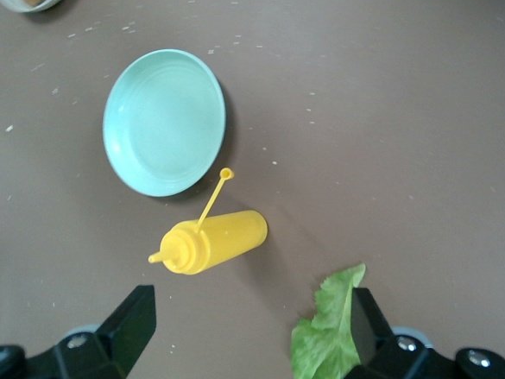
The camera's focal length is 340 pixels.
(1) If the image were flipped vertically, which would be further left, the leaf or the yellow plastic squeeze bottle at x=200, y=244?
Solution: The yellow plastic squeeze bottle.
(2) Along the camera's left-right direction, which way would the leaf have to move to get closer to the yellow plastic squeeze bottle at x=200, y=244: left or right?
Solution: Left.
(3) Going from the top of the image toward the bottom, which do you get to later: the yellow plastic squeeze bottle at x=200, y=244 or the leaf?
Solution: The leaf.
